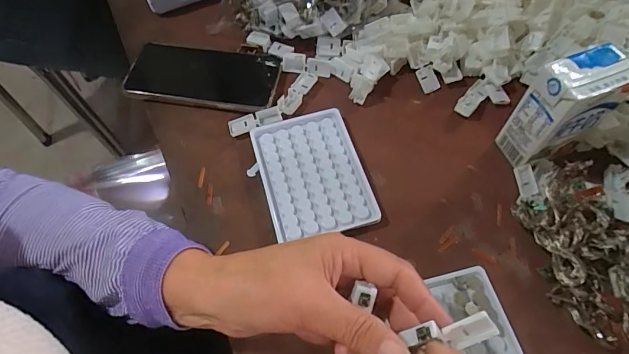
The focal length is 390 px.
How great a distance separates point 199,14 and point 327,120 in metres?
0.24

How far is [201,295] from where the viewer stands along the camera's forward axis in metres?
0.24

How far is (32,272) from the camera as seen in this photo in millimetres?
273

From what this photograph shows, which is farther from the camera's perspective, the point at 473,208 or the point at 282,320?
the point at 473,208

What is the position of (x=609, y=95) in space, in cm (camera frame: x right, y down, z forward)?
(23.4, -6.4, 31.3)

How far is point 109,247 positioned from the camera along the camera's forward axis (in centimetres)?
26.6

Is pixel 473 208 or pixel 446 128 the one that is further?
pixel 446 128

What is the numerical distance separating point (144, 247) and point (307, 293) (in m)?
0.12

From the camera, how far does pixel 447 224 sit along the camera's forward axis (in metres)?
0.36

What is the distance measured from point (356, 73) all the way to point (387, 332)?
0.29 meters

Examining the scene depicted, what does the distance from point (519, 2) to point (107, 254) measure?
0.49 meters

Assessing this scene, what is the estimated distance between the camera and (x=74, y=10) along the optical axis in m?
0.75

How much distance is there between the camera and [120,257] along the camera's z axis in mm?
261

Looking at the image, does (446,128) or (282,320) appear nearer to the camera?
(282,320)

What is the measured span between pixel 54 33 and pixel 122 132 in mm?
769

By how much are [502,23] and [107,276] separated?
1.452ft

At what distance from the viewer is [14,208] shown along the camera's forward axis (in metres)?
0.30

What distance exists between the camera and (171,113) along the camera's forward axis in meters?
0.43

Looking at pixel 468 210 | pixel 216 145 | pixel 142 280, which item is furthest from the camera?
pixel 216 145

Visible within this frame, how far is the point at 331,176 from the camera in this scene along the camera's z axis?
379 millimetres

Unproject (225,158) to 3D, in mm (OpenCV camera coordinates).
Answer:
(-90, -19, 400)

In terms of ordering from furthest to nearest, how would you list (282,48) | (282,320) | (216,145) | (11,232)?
1. (282,48)
2. (216,145)
3. (11,232)
4. (282,320)

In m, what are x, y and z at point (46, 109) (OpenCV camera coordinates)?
(-0.906, -0.229, 1.335)
